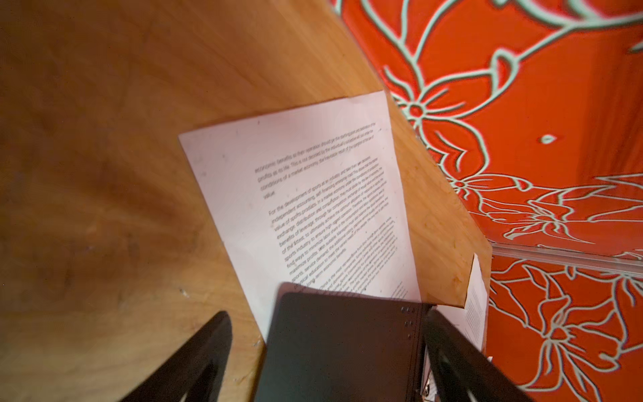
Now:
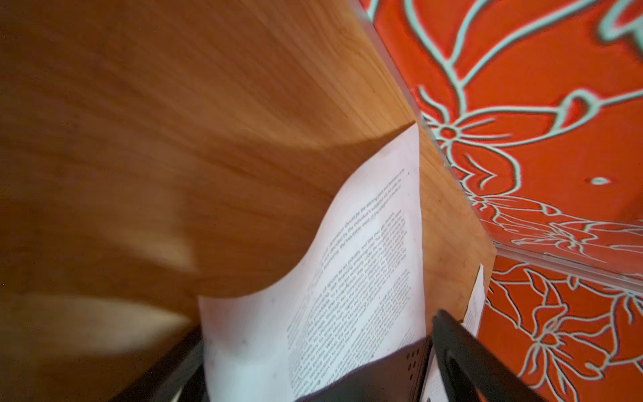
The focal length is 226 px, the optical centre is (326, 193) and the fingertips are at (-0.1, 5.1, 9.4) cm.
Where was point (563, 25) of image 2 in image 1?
out of view
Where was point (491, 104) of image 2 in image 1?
[441, 74]
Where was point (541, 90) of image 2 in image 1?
[472, 55]
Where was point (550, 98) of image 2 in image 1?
[481, 61]
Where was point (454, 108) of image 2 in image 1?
[415, 83]
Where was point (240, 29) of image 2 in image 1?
out of view
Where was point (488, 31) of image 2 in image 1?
[421, 8]
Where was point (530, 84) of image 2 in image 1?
[464, 51]
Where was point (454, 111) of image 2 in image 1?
[416, 86]
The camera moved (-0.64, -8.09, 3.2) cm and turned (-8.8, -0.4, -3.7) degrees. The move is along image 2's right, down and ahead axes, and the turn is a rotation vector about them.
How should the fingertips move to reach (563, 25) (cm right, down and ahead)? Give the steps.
In image 1: out of view, so can't triangulate
Estimated depth: about 13.0 cm
Right of the camera: about 13.7 cm
Down from the camera: about -9.1 cm
Offset = (right, down, depth) - fingertips = (13.7, -9.1, 13.0) - (-0.1, 5.1, 9.4) = (13.8, -14.2, 3.6) cm
Would the fingertips close on that exact spot? no
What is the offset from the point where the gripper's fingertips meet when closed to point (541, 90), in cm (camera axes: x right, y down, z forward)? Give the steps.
In image 1: (472, 55)
Lens distortion: small, but non-square pixels can throw off triangulation
Estimated depth: about 17.3 cm
Right of the camera: about 16.5 cm
Down from the camera: about -7.4 cm
Offset = (right, down, depth) - fingertips = (16.5, -7.4, 17.3) - (-0.1, 5.1, 9.4) = (16.6, -12.5, 7.9) cm
Would the fingertips close on that exact spot? no
